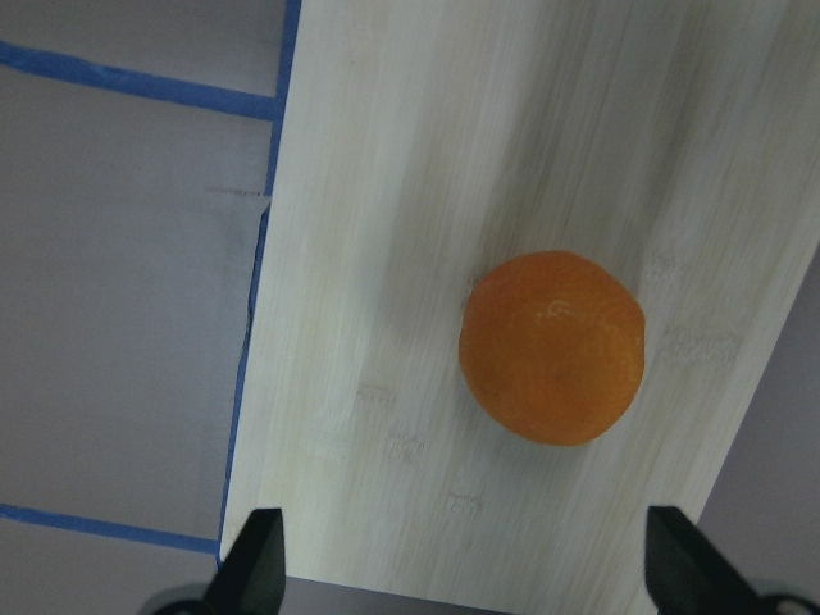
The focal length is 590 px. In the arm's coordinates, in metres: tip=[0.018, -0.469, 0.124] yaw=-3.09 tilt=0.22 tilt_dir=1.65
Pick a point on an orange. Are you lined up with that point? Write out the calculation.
Orange: at (551, 342)
Going straight down, the gripper lands at: (439, 356)
Error right in the picture ≈ 0.035 m
Error up in the picture ≈ 0.031 m
Picture right, in the arm's axes = (cos(yaw), sin(yaw)) = (cos(-3.09), sin(-3.09)) = (-0.999, -0.052)
Picture up, in the arm's axes = (-sin(yaw), cos(yaw)) = (0.052, -0.999)
Move = error right × picture right + error up × picture up = 0.035 × (-0.999, -0.052) + 0.031 × (0.052, -0.999) = (-0.033, -0.033) m
Goal = tip + move = (0.018, -0.469) + (-0.033, -0.033) = (-0.015, -0.502) m
Length of the move = √((-0.033)² + (-0.033)²) = 0.047 m
Lined up (within 0.02 m)? 0.047 ≥ 0.02, so no
